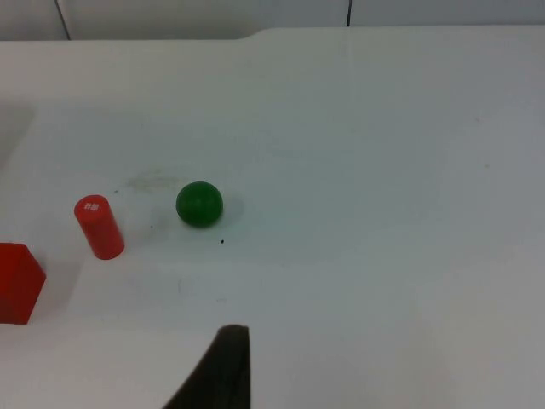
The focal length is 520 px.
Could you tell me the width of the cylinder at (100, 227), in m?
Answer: 0.028 meters
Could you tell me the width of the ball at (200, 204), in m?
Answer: 0.044 meters
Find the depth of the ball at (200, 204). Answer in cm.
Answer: Its depth is about 47.3 centimeters.
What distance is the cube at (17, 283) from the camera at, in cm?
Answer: The depth is 41.5 centimeters.
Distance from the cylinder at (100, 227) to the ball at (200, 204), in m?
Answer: ~0.088 meters
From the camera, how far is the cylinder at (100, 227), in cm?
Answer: 43.9 centimeters.
